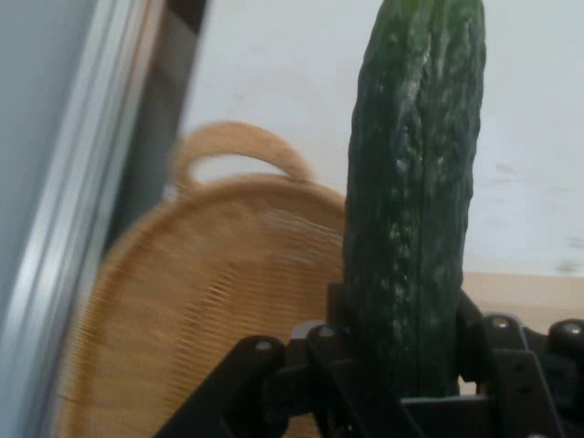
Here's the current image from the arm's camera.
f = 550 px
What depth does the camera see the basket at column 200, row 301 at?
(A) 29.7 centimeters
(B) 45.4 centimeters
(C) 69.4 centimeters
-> B
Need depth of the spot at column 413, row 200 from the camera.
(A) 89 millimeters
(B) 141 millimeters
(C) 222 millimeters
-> B
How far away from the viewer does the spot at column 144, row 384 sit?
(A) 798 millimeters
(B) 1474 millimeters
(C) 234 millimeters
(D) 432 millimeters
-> D
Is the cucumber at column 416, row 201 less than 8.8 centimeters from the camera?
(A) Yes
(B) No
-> B
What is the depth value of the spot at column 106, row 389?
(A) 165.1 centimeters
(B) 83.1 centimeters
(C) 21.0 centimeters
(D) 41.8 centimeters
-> D
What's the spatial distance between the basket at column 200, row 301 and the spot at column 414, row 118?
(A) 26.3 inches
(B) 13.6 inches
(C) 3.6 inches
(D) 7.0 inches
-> B
